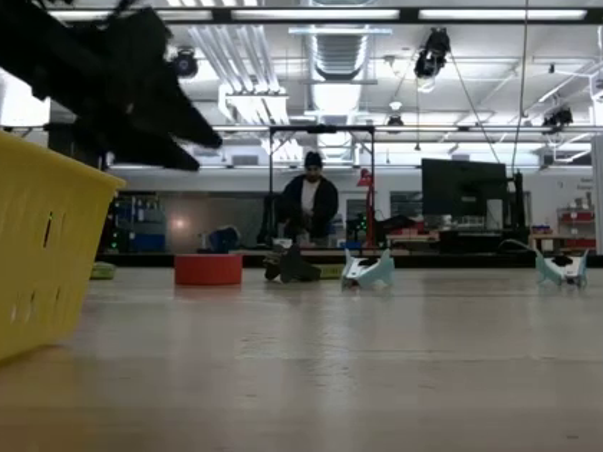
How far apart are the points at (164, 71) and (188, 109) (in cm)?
3.4
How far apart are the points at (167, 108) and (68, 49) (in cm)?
8.7
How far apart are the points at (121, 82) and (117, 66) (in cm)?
1.0
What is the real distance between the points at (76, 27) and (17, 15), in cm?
3.9
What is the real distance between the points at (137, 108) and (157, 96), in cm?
2.5
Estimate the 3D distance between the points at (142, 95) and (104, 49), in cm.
4.4
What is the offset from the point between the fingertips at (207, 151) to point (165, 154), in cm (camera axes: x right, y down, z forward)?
-4.4, 0.1, 1.9
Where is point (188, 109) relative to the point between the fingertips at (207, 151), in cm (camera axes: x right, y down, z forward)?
-0.2, -2.9, -5.0
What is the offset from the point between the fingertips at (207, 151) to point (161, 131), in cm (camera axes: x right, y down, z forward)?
-5.0, -2.1, 2.5
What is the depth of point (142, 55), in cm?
31.9
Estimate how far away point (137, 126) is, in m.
0.440
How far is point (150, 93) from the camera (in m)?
0.360
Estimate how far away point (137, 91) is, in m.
0.334
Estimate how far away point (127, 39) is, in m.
0.316
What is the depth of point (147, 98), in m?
0.356
